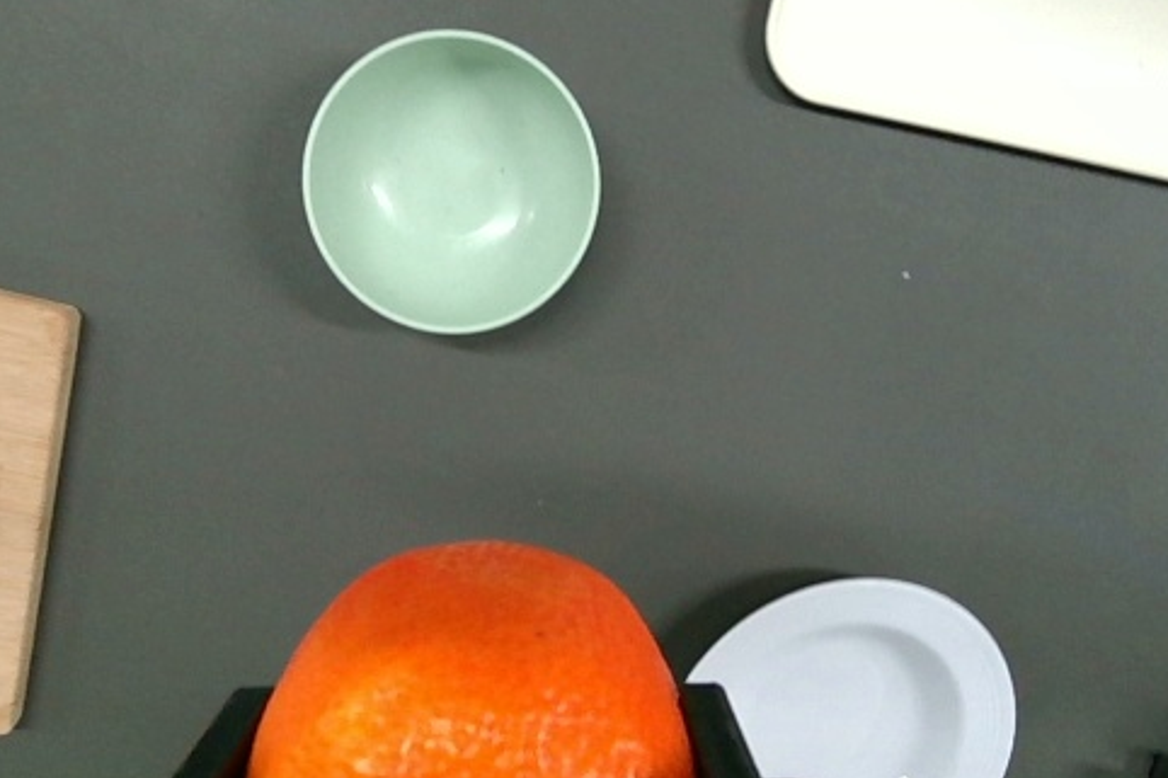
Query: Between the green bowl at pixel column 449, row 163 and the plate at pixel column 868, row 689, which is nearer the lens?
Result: green bowl
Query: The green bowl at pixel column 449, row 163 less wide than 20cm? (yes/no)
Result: Yes.
